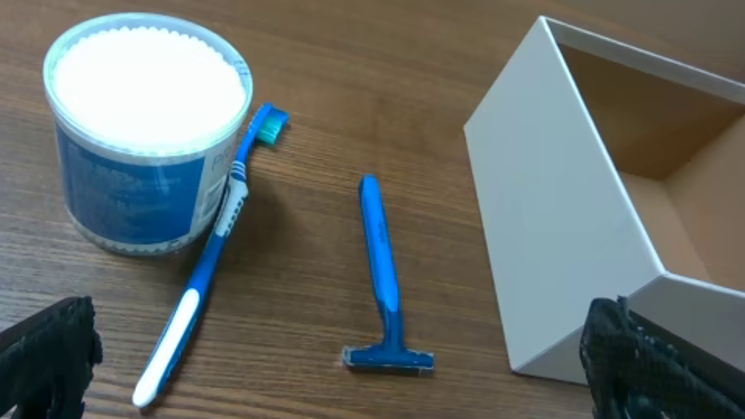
**To pick up the container seen at (x=142, y=192), how wide is it across?
Options: 102 mm | 65 mm | 160 mm**
65 mm

**Tell which is farther away: the container seen at (x=142, y=192) or the blue razor seen at (x=388, y=355).
Options: the blue razor | the container**
the blue razor

**Report the longest visible dimension of the container seen at (x=142, y=192).
Options: 108 mm | 65 mm**
108 mm

